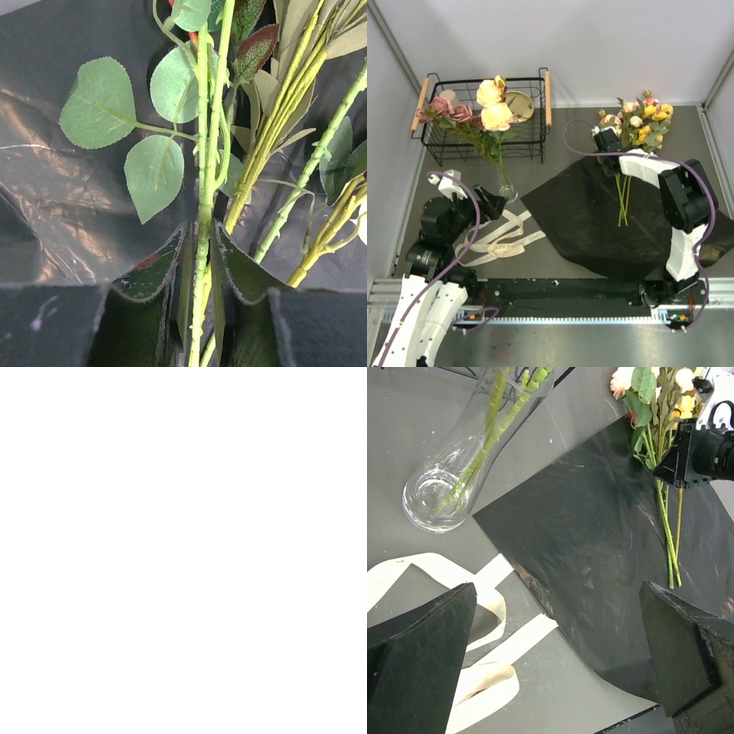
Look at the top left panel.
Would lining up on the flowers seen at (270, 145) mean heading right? Yes
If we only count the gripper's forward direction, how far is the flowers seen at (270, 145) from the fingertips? 2.8 cm
